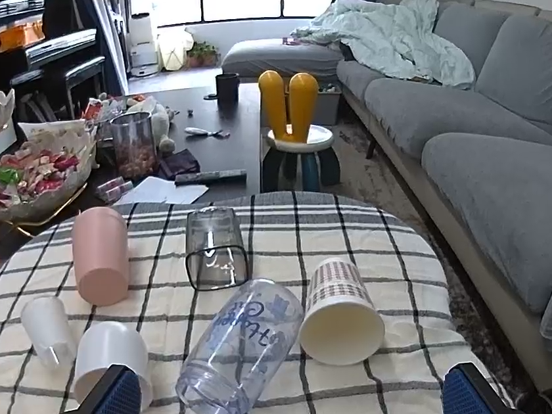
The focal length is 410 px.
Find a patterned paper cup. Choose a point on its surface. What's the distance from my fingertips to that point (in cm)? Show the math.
Where the fingertips would meet: pixel (294, 369), depth ≈ 12.9 cm
Patterned paper cup: pixel (342, 319), depth ≈ 34.1 cm
Ahead = object depth - fingertip depth = 34.1 - 12.9 = 21.2 cm
Right of the fingertips ≈ 4.2 cm
Down from the fingertips ≈ 1.6 cm
Total distance = √(ahead² + right² + down²) = √(21.2² + 4.2² + 1.6²) = 21.7 cm
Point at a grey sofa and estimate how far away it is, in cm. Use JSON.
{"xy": [516, 174], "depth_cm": 88.6}
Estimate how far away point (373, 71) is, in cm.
183.6
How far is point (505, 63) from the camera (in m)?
1.520
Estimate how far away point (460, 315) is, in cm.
109.6
